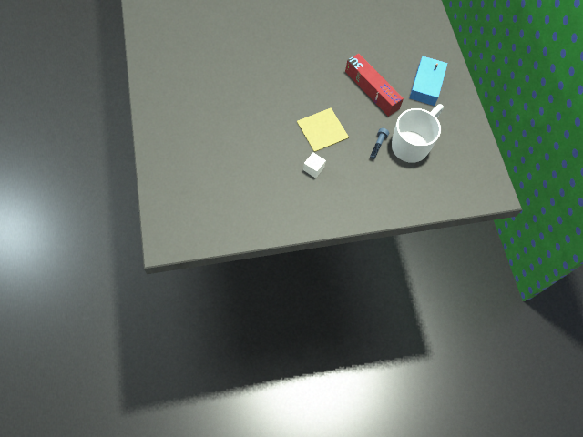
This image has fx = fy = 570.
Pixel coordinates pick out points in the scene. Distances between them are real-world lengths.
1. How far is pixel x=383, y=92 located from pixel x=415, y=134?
92mm
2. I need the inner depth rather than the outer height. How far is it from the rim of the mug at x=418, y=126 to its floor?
58mm
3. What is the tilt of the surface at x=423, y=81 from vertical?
90°
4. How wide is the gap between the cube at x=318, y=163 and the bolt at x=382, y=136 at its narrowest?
79mm
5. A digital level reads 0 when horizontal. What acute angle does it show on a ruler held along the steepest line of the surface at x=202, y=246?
0°
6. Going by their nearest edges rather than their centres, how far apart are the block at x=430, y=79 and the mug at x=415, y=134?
28mm
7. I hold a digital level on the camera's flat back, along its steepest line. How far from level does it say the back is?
25°
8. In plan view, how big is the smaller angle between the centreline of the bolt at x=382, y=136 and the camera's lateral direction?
66°
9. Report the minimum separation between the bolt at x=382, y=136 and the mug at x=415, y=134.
8mm
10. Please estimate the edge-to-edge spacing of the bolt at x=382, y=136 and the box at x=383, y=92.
38mm
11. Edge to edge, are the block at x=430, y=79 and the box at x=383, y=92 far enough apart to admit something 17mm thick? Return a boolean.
True
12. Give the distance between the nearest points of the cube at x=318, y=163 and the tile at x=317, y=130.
15mm
